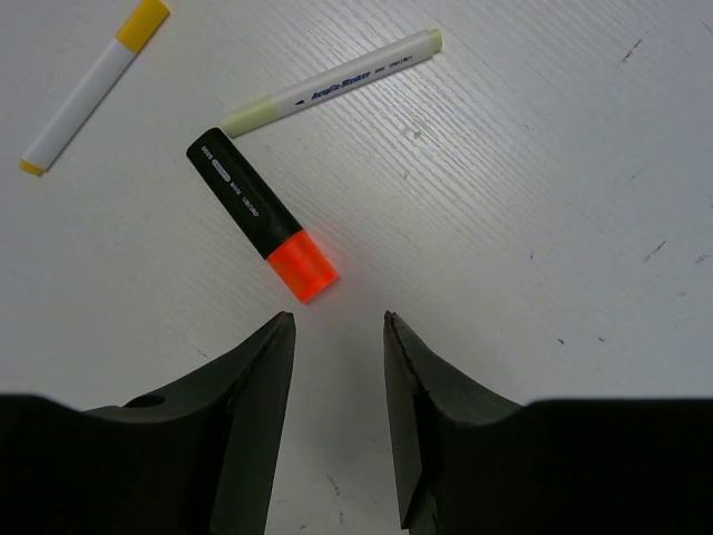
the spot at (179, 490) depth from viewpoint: 6 centimetres
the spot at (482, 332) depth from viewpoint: 25 centimetres
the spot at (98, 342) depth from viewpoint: 27 centimetres
